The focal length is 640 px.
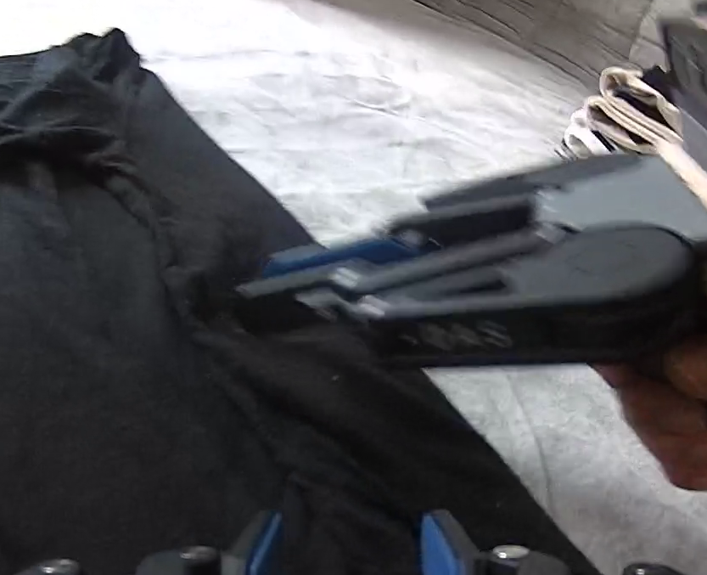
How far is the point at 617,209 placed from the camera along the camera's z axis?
0.174m

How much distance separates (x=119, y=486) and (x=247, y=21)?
59.3 cm

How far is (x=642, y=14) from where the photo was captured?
825mm

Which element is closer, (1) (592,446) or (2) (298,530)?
(2) (298,530)

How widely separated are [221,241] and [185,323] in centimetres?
5.9

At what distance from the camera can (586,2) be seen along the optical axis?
0.878 metres

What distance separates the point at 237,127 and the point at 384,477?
284 mm

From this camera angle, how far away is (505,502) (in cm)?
21.6

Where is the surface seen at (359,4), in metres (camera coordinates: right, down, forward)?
(0.009, -0.422, 0.880)

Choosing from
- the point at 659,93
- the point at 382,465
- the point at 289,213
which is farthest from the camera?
the point at 659,93

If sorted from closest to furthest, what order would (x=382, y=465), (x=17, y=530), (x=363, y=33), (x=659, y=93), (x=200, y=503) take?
(x=17, y=530)
(x=200, y=503)
(x=382, y=465)
(x=659, y=93)
(x=363, y=33)

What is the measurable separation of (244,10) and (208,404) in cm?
60.9

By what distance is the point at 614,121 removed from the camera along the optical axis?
0.508m

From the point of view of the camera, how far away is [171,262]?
266mm

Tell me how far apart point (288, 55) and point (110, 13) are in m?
0.191

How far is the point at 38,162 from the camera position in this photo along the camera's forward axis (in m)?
0.296

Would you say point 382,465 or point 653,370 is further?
point 382,465

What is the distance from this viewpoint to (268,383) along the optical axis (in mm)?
226

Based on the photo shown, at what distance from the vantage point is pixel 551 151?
598 mm

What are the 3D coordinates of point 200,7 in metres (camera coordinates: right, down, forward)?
(-0.169, -0.321, 0.657)

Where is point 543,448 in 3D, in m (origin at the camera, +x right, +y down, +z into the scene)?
(0.081, 0.066, 0.255)

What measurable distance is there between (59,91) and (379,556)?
0.320m

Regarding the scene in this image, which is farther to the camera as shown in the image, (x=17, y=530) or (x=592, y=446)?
(x=592, y=446)
